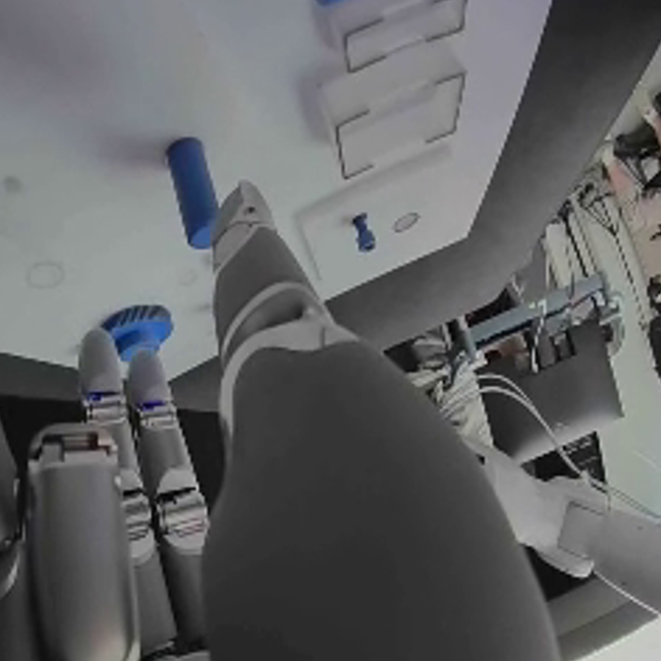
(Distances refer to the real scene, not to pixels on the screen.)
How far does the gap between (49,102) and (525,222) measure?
478 millimetres

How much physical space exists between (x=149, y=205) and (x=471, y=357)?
1.34m

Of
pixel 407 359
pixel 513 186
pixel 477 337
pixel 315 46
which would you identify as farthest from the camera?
pixel 407 359

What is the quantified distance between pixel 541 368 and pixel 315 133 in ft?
4.96

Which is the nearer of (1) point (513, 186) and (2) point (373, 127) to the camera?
(2) point (373, 127)

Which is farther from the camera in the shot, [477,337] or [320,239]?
[477,337]

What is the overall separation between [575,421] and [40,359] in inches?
65.45

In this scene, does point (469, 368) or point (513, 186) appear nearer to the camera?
point (513, 186)

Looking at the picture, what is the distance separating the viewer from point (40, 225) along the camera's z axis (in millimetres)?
141

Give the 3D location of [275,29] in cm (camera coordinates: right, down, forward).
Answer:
(-1.7, -9.8, 13.8)

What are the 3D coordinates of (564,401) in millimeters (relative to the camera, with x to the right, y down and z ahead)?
(943, 182, 1379)

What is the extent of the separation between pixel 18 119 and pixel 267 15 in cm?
9.8

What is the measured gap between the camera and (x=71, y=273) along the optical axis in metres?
0.19

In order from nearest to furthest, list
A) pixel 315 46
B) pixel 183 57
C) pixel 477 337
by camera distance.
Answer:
pixel 183 57 → pixel 315 46 → pixel 477 337

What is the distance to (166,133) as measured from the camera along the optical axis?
0.489ft

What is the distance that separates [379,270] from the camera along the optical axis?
1.306 feet

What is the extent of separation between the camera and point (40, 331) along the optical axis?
22.4 centimetres

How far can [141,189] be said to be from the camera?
0.16 metres

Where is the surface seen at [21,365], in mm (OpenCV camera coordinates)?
(-260, 13, 248)

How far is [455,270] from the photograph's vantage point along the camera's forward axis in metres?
0.51

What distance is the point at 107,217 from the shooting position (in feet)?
0.54

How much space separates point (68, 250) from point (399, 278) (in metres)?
0.36

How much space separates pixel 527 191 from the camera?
0.37 metres
